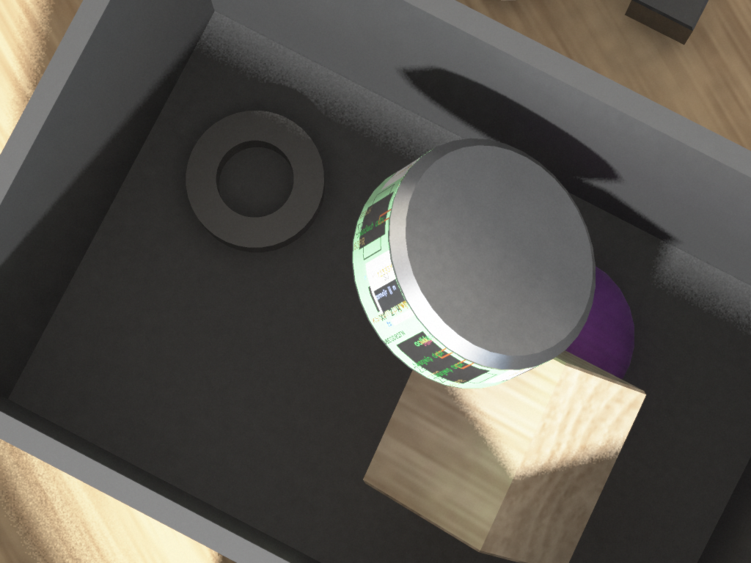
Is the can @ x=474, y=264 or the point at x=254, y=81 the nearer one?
can @ x=474, y=264
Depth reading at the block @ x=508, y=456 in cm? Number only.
93.7
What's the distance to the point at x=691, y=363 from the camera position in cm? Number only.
107.6
